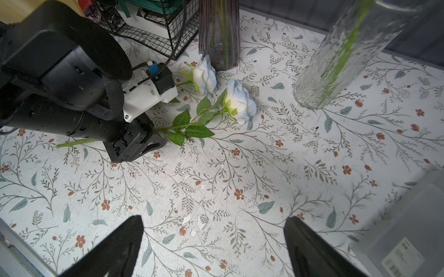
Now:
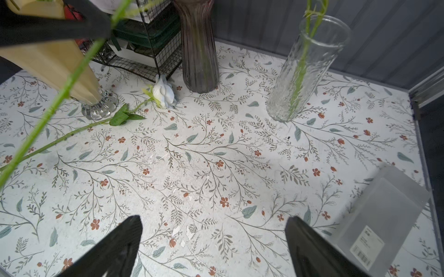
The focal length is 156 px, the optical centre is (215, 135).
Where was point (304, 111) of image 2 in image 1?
[338, 97]
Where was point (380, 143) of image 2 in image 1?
[430, 141]
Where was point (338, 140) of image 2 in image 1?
[377, 135]
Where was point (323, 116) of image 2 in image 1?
[361, 105]
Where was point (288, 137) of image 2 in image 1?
[317, 127]
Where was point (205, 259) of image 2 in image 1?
[216, 251]
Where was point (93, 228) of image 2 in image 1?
[104, 208]
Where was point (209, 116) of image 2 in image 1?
hidden
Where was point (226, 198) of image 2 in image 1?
[242, 190]
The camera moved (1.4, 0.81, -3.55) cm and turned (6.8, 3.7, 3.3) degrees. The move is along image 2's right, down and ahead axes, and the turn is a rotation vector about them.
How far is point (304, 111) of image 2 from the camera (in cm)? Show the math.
In image 1: (338, 97)
Lens distortion: small
Corrected for the turn = (338, 97) rotated by (-6.8, -3.7, -3.3) degrees = (318, 111)
Parallax in x = 318 - 304 = 14 px
Pixels from centre = 318 - 215 = 103 px
Depth = (focal length · move right - pixels from centre · move ahead) / parallax = (156 · 1.4 - 103 · (-3.55)) / 14 = (218.4 - (-365.65)) / 14 = 584.05 / 14 = 41.7 cm
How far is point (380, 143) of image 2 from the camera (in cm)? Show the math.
In image 1: (430, 141)
Lens distortion: small
Corrected for the turn = (430, 141) rotated by (-6.8, -3.7, -3.3) degrees = (405, 147)
Parallax in x = 405 - 380 = 25 px
Pixels from centre = 405 - 215 = 190 px
Depth = (focal length · move right - pixels from centre · move ahead) / parallax = (156 · 1.4 - 190 · (-3.55)) / 25 = (218.4 - (-674.5)) / 25 = 892.9 / 25 = 35.7 cm
